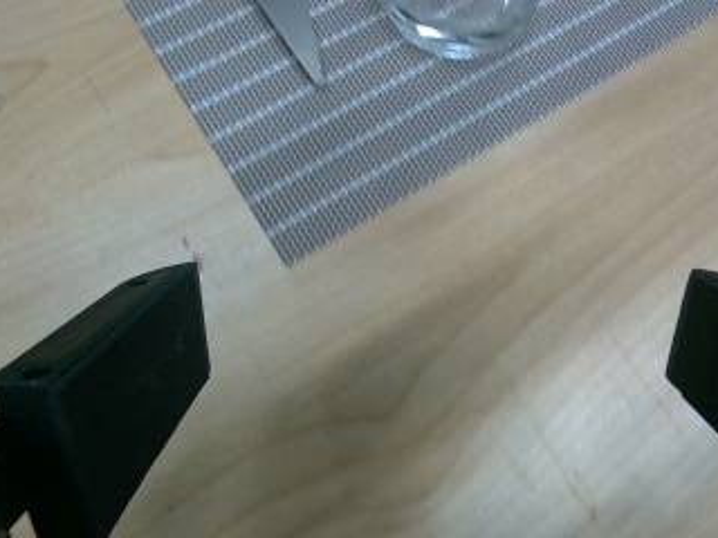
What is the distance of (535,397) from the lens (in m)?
0.147

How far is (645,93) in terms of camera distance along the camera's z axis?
0.168 meters

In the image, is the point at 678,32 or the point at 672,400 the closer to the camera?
the point at 672,400

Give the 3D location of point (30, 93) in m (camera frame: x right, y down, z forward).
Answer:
(-0.110, -0.059, 0.170)

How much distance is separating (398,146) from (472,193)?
0.030 metres

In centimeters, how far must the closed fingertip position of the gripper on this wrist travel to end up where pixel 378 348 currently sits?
4.4

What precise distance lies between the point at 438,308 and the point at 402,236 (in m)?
0.026

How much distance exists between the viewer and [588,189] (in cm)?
16.1

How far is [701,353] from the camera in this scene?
0.082 metres

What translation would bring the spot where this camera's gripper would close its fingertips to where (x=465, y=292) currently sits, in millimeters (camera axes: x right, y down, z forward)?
(17, 0, 42)

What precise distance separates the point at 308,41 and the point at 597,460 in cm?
16.7

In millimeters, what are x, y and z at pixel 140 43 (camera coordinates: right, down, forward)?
(-76, -78, 174)

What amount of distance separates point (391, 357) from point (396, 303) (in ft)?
0.055

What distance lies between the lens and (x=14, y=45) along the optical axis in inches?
6.86

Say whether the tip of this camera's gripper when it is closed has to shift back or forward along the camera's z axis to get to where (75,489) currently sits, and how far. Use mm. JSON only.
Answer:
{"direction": "back", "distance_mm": 50}

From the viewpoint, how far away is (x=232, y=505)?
14.2 cm

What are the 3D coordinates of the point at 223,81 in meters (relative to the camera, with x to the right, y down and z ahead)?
(-0.046, -0.064, 0.171)

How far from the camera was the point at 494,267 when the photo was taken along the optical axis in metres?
0.156

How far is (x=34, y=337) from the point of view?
0.501 feet

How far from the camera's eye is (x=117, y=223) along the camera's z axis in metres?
0.161

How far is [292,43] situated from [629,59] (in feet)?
0.400

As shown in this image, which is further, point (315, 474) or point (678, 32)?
point (678, 32)

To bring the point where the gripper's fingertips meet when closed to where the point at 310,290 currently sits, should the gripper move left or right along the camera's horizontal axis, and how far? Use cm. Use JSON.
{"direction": "left", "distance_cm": 3.2}

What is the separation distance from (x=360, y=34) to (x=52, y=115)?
0.107 meters

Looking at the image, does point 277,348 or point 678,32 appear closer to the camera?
point 277,348
